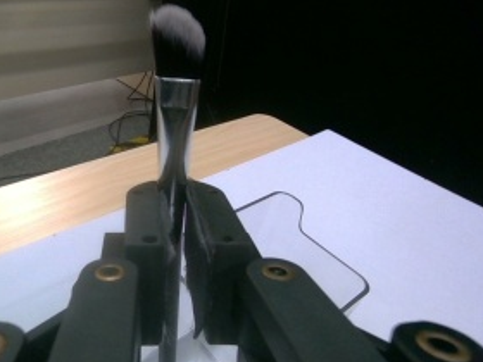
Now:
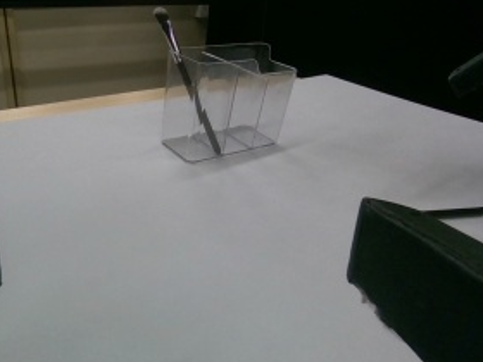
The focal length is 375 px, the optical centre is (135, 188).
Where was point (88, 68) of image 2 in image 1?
[16, 55]
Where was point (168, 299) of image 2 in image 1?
out of view
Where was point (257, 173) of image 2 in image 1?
out of view
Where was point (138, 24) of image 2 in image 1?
[77, 2]
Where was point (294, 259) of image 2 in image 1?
out of view
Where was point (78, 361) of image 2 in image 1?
out of view
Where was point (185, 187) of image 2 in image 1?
out of view
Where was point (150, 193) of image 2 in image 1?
out of view
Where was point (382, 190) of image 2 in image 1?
out of view
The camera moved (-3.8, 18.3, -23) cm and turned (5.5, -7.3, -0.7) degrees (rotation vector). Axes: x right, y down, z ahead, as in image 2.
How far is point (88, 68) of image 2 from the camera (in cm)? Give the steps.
Match in image 1: (16, 55)
Lens distortion: small
Corrected for the turn = (16, 55) rotated by (-5.5, 7.3, 0.7) degrees = (71, 97)
Disparity in y = 97 − 68 = 29 px
Pixels from centre = 97 − 188 = -91 px
Depth = (focal length × move down − pixels from centre × move ahead) / disparity = (375 × 18.3 − (-91) × (-23)) / 29 = (6862.5 − 2093) / 29 = 4769.5 / 29 = 164.5 cm
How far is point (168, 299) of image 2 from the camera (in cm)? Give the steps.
Match in image 1: out of view, so can't triangulate
Depth by eye ≈ 23.0 cm
